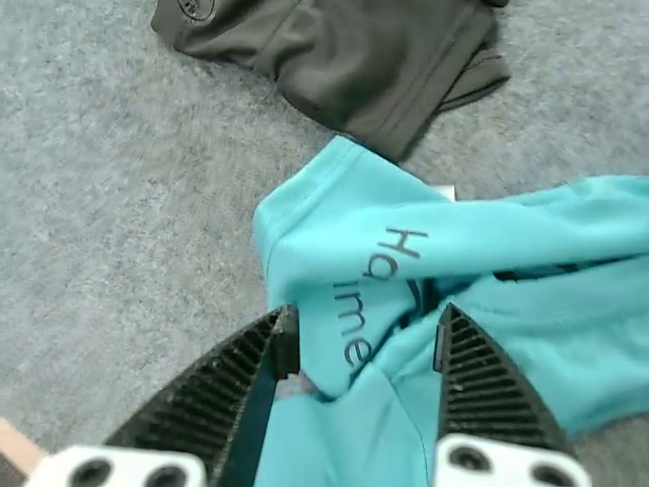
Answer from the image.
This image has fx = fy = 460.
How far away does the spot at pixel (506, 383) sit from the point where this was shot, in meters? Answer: Depth: 0.096 m.
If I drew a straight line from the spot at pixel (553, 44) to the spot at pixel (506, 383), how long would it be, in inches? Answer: Straight line: 8.5 in.
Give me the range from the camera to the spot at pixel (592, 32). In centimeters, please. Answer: Somewhere near 24.2 cm.
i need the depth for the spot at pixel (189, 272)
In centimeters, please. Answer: 24.7 cm.
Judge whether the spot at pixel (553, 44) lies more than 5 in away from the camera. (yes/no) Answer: Yes
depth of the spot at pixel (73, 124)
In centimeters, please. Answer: 26.2 cm.
